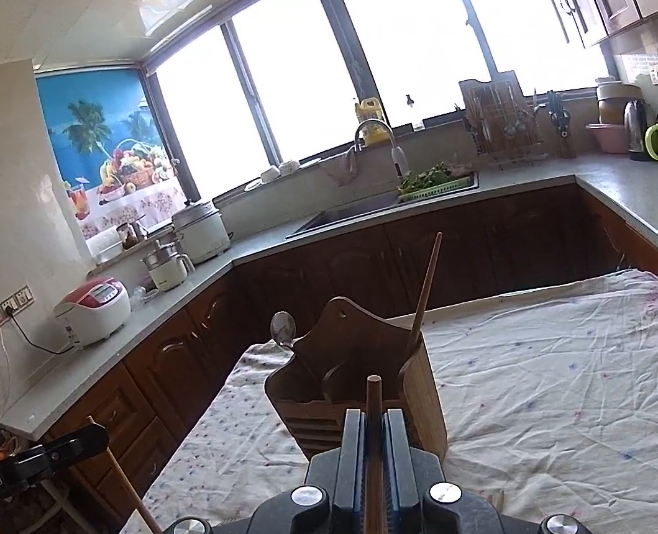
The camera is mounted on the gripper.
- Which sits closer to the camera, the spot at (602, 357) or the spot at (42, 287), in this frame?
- the spot at (602, 357)
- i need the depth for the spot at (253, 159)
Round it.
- approximately 2.3 m
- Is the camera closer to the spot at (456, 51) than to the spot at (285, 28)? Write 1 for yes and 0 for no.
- 1
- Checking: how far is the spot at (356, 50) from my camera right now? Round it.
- approximately 1.8 m
